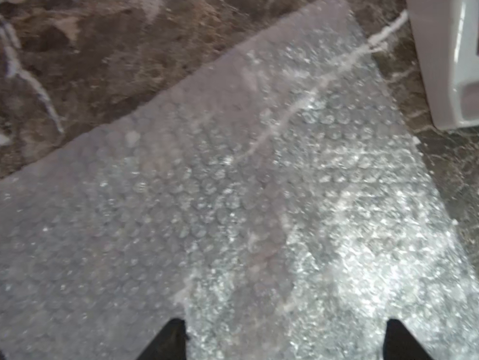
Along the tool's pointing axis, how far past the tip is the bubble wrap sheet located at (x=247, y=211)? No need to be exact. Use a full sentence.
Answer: The gripper's remaining advance to be level with the bubble wrap sheet located at (x=247, y=211) is 12 centimeters.
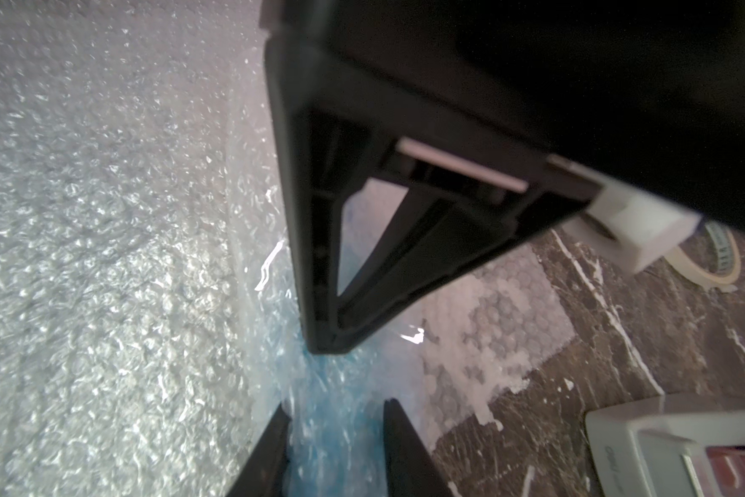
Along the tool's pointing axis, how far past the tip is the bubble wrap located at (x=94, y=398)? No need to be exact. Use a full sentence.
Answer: The gripper's remaining advance to be level with the bubble wrap located at (x=94, y=398) is 2 centimeters.
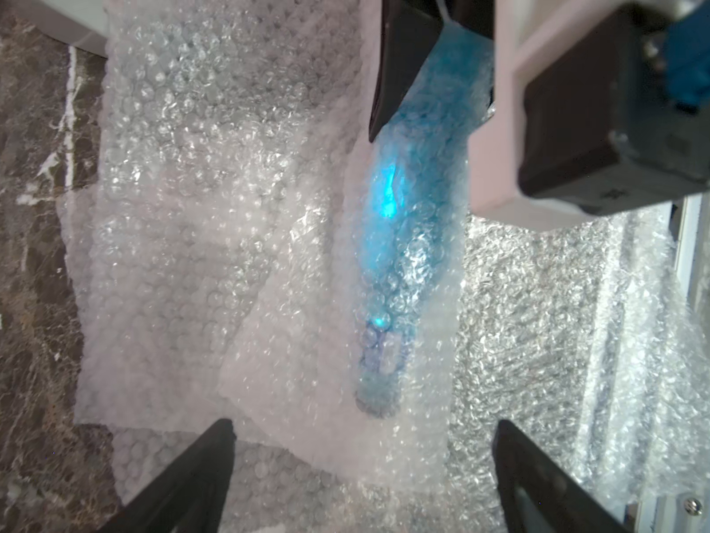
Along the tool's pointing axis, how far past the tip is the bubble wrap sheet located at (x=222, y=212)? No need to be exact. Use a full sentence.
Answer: The gripper's remaining advance to be level with the bubble wrap sheet located at (x=222, y=212) is 15 centimeters.
